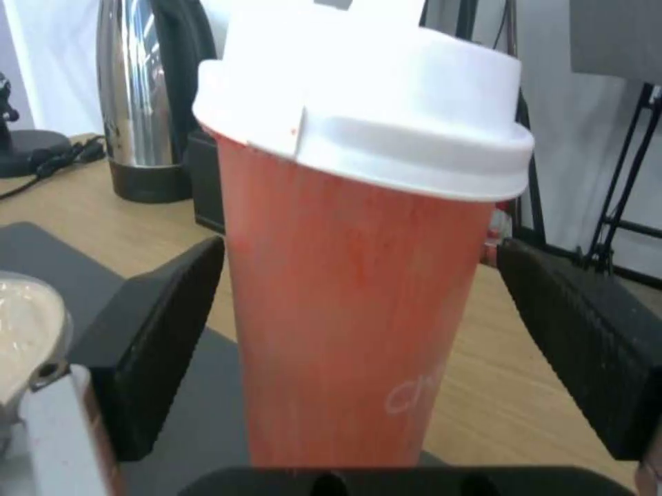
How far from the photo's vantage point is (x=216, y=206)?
16.51 inches

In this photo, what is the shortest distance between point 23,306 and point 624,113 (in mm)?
2573

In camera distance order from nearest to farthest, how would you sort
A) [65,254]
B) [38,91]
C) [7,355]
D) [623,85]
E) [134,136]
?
[7,355] < [65,254] < [134,136] < [38,91] < [623,85]

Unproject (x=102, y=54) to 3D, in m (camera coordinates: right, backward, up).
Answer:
(-0.332, -0.469, 0.208)

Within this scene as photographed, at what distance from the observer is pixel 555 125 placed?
2.086m

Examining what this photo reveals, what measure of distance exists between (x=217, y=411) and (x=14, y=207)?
0.432 metres

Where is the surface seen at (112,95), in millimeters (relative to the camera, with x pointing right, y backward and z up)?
(-317, -468, 164)

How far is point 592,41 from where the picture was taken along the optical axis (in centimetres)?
120.9

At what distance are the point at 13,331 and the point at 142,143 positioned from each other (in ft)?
1.059

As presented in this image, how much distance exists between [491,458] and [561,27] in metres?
2.380

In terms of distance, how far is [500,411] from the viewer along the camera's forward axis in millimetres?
249

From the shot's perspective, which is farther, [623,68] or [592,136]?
[592,136]

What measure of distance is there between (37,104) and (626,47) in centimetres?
175.7

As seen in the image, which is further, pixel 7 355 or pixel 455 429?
pixel 455 429

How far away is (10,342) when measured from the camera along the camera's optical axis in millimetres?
189

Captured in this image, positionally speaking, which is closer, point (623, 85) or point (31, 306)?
point (31, 306)

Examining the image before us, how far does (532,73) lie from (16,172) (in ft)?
8.079

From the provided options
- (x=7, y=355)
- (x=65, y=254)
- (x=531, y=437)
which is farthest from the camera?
(x=65, y=254)

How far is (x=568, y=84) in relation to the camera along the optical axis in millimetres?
1997

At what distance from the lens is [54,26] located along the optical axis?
2.458 ft

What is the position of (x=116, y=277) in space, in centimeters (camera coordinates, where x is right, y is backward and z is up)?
(-22.7, -34.3, -2.3)

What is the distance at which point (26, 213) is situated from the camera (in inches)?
17.00

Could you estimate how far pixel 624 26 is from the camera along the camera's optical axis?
1061 mm
